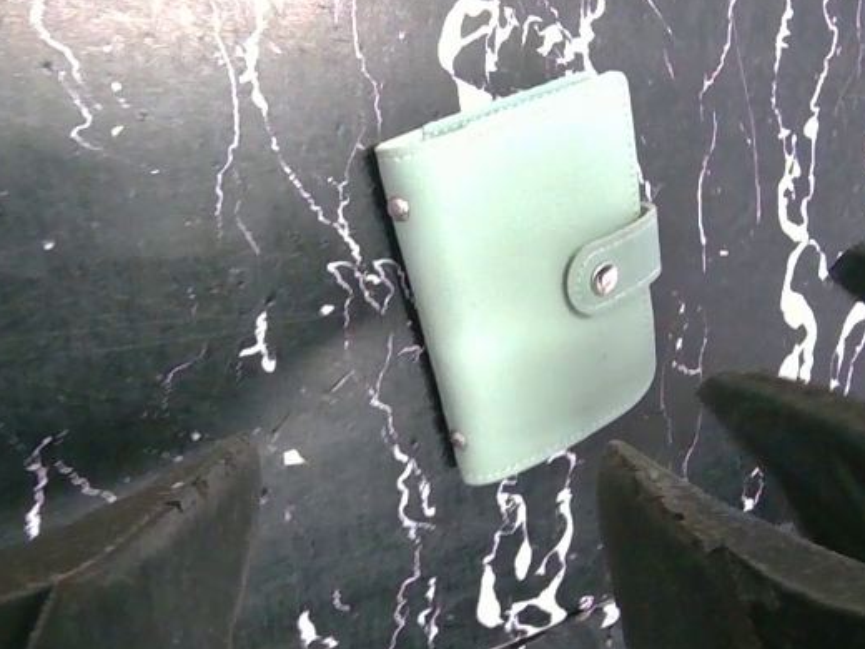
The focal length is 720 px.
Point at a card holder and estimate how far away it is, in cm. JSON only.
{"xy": [519, 213], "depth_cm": 19.5}
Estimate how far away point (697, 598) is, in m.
0.09
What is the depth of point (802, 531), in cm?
16.9
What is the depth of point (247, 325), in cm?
18.5
